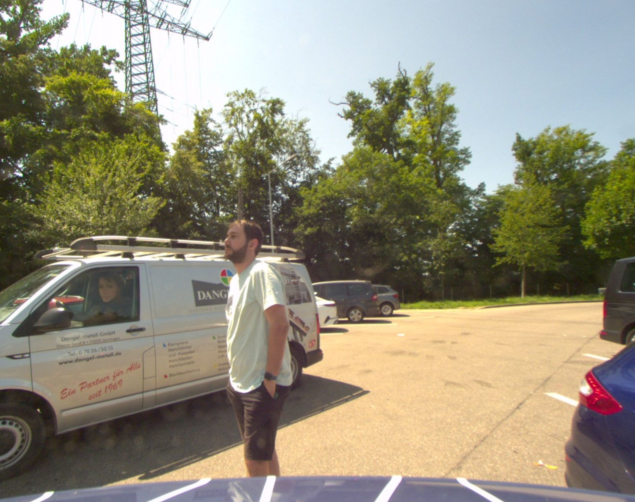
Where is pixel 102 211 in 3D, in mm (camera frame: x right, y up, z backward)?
(-9449, 1729, -15415)

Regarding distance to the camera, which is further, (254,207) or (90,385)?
(254,207)

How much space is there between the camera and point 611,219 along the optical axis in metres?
28.2

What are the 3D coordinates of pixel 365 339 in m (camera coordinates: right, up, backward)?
(1.35, -2.65, -11.02)

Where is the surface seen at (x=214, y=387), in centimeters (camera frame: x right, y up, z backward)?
(-58, -76, -197)

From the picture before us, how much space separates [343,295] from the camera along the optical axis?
14.9 metres

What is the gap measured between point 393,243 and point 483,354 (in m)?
21.1

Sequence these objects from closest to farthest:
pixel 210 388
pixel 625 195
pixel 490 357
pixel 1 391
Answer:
pixel 210 388
pixel 1 391
pixel 490 357
pixel 625 195

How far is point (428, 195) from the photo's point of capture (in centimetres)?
3391

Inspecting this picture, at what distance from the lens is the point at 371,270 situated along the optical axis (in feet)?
97.6

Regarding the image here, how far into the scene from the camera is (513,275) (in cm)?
3739

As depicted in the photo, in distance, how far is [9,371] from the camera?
2631mm

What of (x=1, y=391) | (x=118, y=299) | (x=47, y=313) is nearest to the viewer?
(x=1, y=391)

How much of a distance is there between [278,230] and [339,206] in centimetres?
591

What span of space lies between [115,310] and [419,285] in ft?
105

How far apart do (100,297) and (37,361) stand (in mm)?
1689

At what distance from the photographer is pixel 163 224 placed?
73.3ft

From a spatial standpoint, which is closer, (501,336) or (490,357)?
(490,357)

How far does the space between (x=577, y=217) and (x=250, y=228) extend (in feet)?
118

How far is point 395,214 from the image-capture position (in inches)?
1136

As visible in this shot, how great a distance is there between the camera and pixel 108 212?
56.7 feet

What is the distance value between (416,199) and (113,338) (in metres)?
29.8
